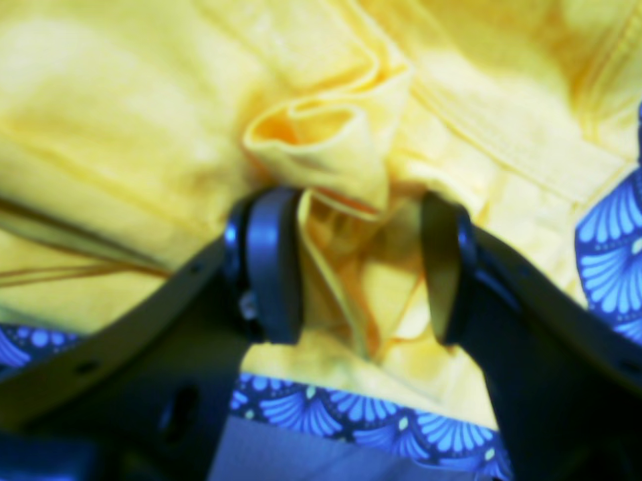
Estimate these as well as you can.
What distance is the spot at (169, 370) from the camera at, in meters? It's about 0.067 meters away.
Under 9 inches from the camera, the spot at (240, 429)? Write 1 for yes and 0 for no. 1
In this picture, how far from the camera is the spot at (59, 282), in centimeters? It's about 10.9 centimeters away.
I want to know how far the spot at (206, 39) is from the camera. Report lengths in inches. 3.9 inches, roughly.
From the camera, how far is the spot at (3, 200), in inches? Maybe 4.0 inches.
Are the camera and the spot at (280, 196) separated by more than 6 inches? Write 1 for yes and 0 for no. 0
